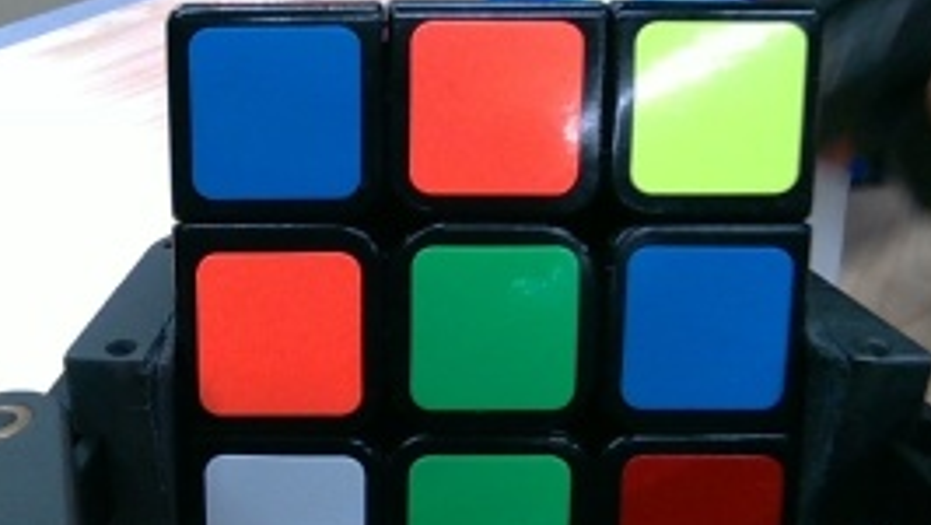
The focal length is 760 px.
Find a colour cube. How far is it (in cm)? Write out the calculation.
Pixel: (495, 180)
Edges: (176, 309), (799, 309)
Apparent span = 799 - 176 = 623 px
Real span ≈ 6.2 cm
Depth = focal length * real span / apparent span = 760 * 6.2 / 623 = 7.6 cm
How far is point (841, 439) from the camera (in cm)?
7.3
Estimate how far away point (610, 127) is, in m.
0.07
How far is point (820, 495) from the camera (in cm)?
7.4
